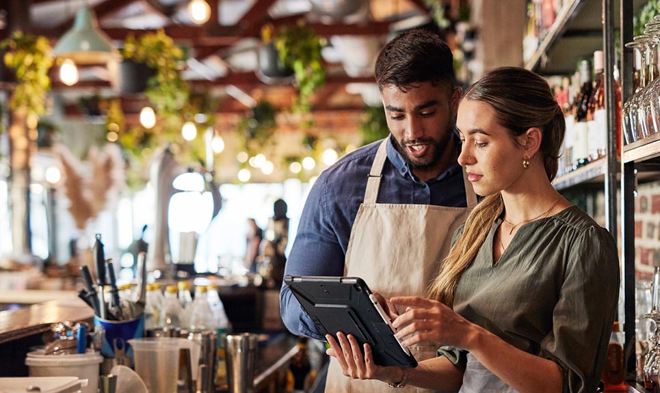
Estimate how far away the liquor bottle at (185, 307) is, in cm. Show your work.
Endpoints: (182, 281), (187, 327)
True size ≈ 17.9 cm
Size in the image = √((187 − 182)² + (327 − 281)²) = 46 px
Focal length ≈ 780 px
Depth = focal length × true size ÷ size in the image = 780 × 17.9 ÷ 46 = 303.5 cm
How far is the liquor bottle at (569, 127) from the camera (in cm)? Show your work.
Endpoints: (563, 79), (566, 173)
True size ≈ 32.6 cm
Size in the image = √((566 − 563)² + (173 − 79)²) = 94 px
Depth = focal length × true size ÷ size in the image = 780 × 32.6 ÷ 94 = 270.5 cm
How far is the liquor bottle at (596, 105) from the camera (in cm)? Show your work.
Endpoints: (597, 50), (597, 159)
True size ≈ 31.2 cm
Size in the image = 159 − 50 = 109 px
Depth = focal length × true size ÷ size in the image = 780 × 31.2 ÷ 109 = 223.3 cm
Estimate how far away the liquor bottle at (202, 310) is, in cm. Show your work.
Endpoints: (202, 285), (202, 329)
True size ≈ 16.7 cm
Size in the image = 329 − 285 = 44 px
Depth = focal length × true size ÷ size in the image = 780 × 16.7 ÷ 44 = 296.0 cm
